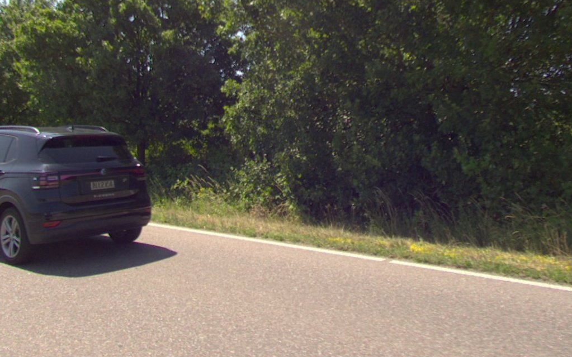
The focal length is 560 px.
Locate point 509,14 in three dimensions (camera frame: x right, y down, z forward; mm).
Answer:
(3997, -2858, 10074)

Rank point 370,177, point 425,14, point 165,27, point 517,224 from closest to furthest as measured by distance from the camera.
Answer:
point 517,224 < point 425,14 < point 370,177 < point 165,27

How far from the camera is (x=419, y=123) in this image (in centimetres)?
1148

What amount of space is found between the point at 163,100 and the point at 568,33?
11.1 metres

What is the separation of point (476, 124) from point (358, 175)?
215 cm

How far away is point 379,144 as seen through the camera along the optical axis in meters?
11.1

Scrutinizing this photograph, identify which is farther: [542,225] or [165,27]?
[165,27]

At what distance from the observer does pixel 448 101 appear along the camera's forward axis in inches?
366

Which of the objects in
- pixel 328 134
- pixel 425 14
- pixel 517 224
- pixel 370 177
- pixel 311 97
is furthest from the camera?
pixel 311 97

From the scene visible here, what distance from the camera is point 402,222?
11.4 metres

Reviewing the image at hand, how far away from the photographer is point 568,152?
28.2 ft

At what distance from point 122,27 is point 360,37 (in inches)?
309

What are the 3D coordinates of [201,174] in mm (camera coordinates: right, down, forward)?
(-775, -39, 5044)

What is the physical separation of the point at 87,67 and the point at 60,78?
1543 millimetres

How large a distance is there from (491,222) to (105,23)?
11.8 m

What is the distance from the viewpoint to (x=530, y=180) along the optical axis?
9066 mm

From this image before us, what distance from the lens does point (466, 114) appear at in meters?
10.9

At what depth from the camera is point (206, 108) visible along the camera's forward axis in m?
15.4

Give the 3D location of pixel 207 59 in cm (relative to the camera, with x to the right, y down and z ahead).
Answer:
(-215, -316, 1492)

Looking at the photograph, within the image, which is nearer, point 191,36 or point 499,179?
point 499,179

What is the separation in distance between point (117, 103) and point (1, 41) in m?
12.1

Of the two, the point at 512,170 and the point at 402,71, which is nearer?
the point at 512,170

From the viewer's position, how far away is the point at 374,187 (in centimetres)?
1002
